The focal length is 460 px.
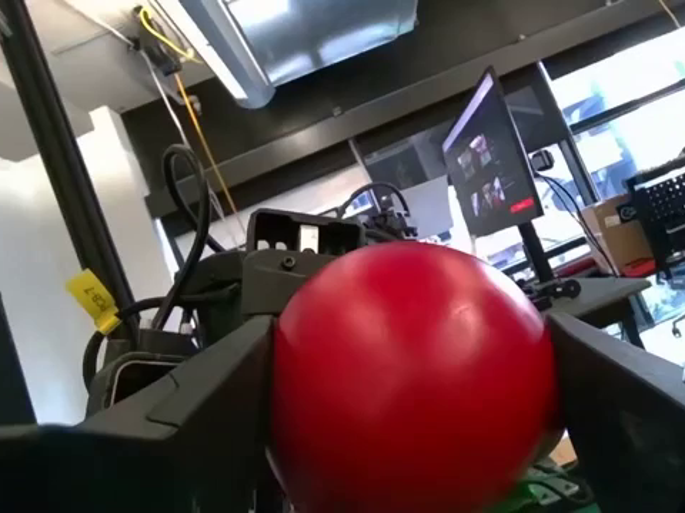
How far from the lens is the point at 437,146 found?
368.6 cm

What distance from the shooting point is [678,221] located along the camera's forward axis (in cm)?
195.3

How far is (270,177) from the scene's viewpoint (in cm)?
386.4

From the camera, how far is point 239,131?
147.33 inches

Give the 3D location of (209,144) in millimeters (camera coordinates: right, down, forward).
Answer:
(-1060, -898, 3763)

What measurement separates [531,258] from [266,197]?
9.151 ft

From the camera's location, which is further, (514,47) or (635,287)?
(514,47)

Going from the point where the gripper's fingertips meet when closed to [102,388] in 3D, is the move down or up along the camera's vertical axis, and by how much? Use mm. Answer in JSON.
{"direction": "down", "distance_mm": 34}

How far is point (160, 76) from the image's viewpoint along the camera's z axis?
137.43 inches

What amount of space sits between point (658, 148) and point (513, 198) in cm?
327.1

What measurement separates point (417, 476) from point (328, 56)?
3.18 meters

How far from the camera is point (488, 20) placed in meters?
3.55

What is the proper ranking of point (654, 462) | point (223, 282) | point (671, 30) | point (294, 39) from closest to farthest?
point (654, 462) < point (223, 282) < point (294, 39) < point (671, 30)

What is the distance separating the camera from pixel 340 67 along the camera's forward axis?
12.043 feet

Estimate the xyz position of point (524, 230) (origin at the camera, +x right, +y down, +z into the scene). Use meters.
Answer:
(0.571, -0.083, 1.397)

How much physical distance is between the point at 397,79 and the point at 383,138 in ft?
1.57

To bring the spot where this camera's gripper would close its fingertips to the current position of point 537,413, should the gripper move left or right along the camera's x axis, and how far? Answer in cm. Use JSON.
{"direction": "right", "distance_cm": 1.8}

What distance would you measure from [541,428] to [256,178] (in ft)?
12.84

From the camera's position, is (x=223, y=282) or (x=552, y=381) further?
(x=223, y=282)

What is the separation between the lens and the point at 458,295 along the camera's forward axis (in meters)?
0.09

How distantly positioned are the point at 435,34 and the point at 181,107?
212.3 centimetres

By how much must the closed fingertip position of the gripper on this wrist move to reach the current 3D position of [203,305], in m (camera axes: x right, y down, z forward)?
(-0.096, 0.009, 0.153)

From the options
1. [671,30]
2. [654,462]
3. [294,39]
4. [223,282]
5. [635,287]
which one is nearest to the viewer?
[654,462]

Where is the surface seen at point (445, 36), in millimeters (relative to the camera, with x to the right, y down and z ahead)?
(827, -1759, 3587)

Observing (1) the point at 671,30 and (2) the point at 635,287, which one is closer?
(2) the point at 635,287

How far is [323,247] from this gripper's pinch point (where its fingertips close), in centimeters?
12.7

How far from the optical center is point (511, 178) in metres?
0.99
